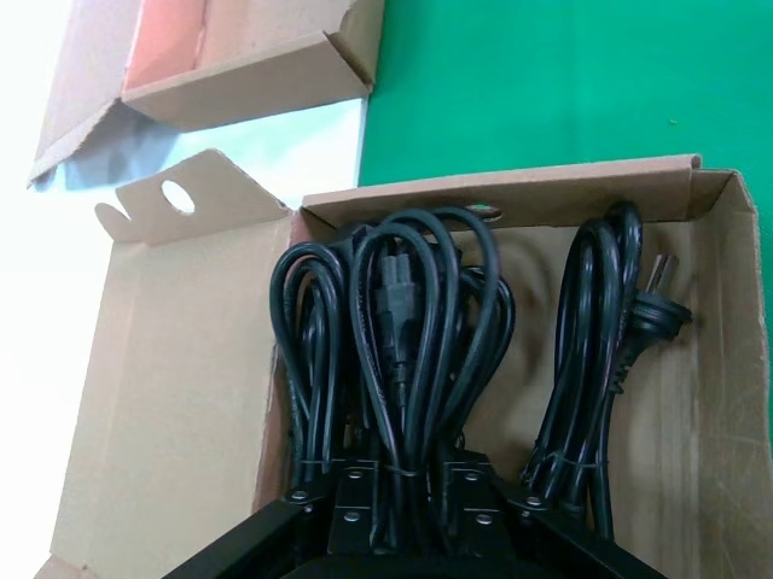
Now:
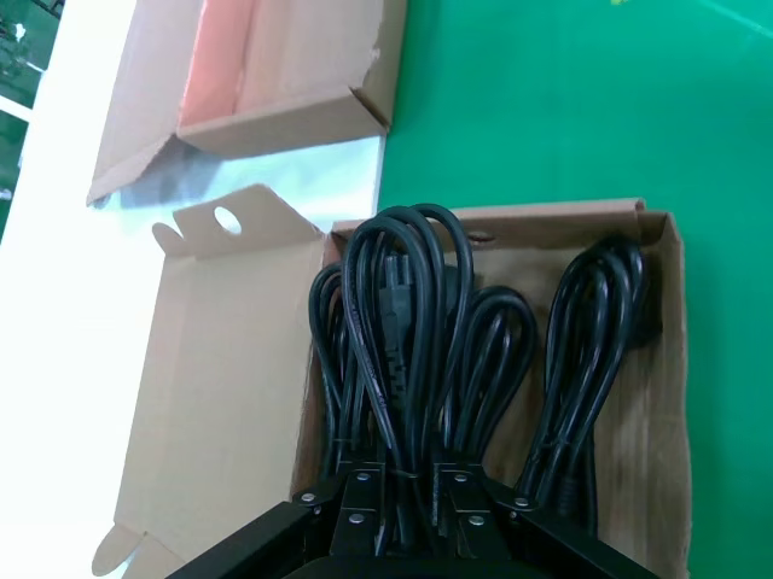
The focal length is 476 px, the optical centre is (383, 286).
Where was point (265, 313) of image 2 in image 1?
[223, 306]
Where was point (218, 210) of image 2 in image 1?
[166, 185]
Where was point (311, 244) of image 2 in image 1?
[276, 223]
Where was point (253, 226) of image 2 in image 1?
[208, 203]
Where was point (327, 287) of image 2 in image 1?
[295, 273]
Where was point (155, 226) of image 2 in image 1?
[97, 207]
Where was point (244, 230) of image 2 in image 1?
[198, 209]
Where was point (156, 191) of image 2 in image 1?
[104, 170]
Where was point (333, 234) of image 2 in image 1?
[303, 210]
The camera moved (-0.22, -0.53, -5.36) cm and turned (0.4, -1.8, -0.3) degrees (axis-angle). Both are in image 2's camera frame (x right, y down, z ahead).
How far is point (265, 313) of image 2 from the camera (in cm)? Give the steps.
Match in image 1: (223, 306)
Lens distortion: small
With the camera's turn undone = (223, 306) rotated by (-0.4, 1.8, 0.3) degrees = (239, 308)
Shift in x = 239 - 265 = -26 px
Pixels from centre = 239 - 383 = -144 px
Depth = (focal length · move right - pixels from centre · move ahead) / shift = (476 · (-0.22) - (-144) · (-5.36)) / (-26) = (-104.72 - 771.84) / (-26) = -876.56 / (-26) = 33.7 cm
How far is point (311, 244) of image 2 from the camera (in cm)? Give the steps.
Match in image 1: (276, 223)
Lens distortion: small
With the camera's turn undone = (276, 223) rotated by (-0.4, 1.8, 0.3) degrees = (292, 226)
Shift in x = 292 - 311 = -19 px
Pixels from centre = 292 - 383 = -91 px
Depth = (focal length · move right - pixels from centre · move ahead) / shift = (476 · (-0.22) - (-91) · (-5.36)) / (-19) = (-104.72 - 487.76) / (-19) = -592.48 / (-19) = 31.2 cm
